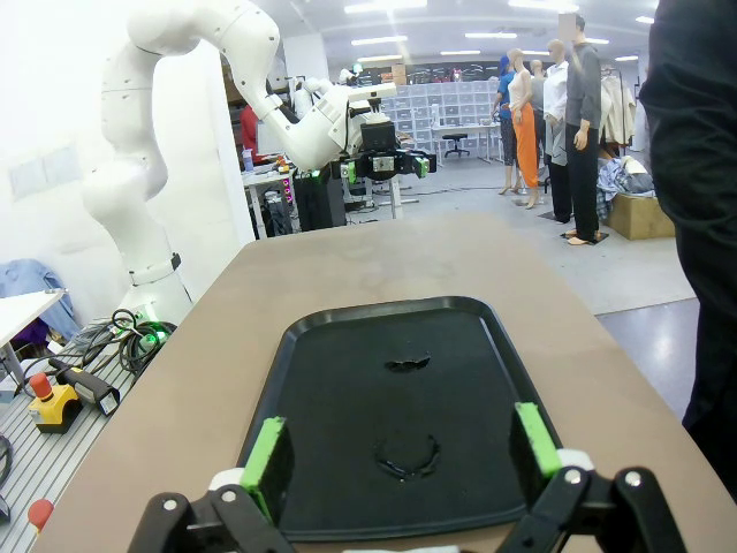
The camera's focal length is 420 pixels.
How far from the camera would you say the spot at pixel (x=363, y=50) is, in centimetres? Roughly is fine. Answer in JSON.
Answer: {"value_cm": 535}
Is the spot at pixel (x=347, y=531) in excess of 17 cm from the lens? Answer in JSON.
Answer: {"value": true}
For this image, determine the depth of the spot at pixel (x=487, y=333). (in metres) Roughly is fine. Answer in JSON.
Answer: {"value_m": 0.47}
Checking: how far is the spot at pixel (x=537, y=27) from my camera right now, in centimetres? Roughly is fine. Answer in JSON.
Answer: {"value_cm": 494}
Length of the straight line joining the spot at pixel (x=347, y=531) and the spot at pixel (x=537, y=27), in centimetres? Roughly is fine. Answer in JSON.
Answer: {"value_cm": 674}
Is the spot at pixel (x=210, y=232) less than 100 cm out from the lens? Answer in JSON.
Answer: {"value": false}
